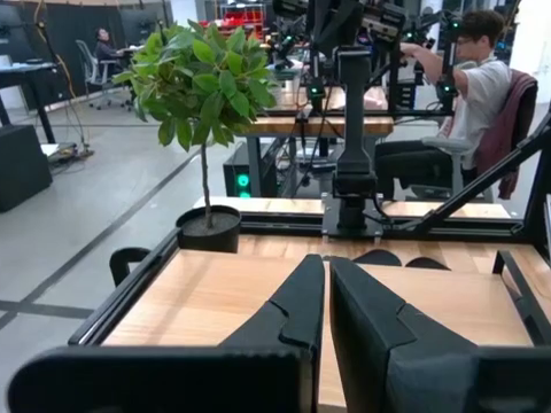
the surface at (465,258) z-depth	27.4 in
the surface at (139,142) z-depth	179.2 in
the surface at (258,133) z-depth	71.5 in
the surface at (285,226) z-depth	32.8 in
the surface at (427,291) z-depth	15.8 in
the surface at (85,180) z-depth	141.0 in
